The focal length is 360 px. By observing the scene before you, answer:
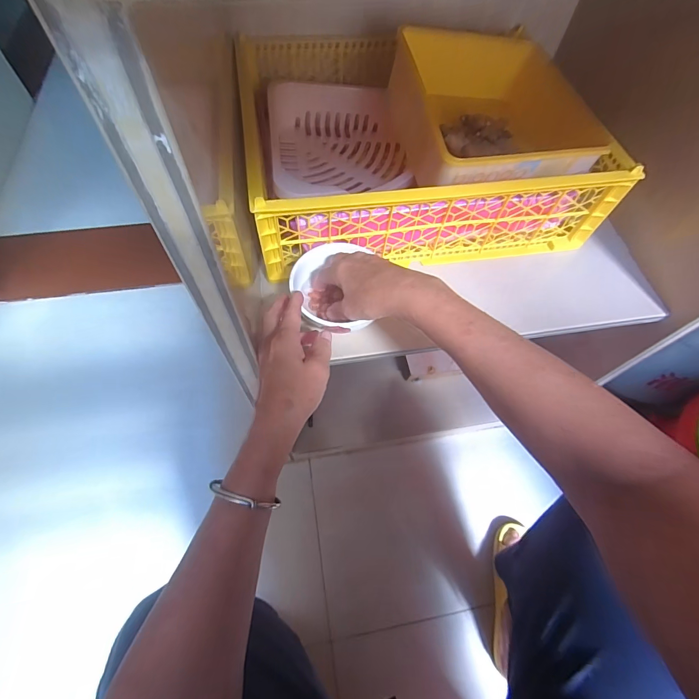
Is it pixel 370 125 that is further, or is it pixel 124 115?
pixel 370 125

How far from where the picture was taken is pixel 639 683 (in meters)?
0.27

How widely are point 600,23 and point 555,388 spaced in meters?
0.68

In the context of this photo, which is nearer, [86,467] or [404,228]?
[404,228]

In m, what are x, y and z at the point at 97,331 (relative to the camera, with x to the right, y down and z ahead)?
(-0.576, -0.042, 0.832)

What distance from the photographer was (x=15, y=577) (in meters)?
0.65

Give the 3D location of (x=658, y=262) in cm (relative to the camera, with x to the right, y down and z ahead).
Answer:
(47.4, -13.3, 55.8)

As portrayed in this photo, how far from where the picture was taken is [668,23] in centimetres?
50.5

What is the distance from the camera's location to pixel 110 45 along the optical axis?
12.6 cm

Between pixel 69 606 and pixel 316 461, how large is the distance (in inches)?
20.26

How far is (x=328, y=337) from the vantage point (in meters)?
0.36

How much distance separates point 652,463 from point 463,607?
1.934 ft

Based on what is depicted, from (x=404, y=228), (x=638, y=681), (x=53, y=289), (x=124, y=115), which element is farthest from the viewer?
(x=53, y=289)

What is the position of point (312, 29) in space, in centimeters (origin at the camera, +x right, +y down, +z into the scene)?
(-5.5, -47.7, 54.1)

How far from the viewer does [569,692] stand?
29.3cm

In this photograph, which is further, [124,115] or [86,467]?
[86,467]

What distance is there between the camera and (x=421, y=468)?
0.75m

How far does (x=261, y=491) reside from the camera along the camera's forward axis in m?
0.28

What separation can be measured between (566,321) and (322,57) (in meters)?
0.55

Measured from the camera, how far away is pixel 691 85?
1.631 ft

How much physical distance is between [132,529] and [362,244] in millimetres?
737

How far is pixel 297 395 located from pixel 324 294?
174 mm

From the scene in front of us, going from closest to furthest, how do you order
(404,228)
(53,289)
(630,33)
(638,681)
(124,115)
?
1. (124,115)
2. (638,681)
3. (404,228)
4. (630,33)
5. (53,289)
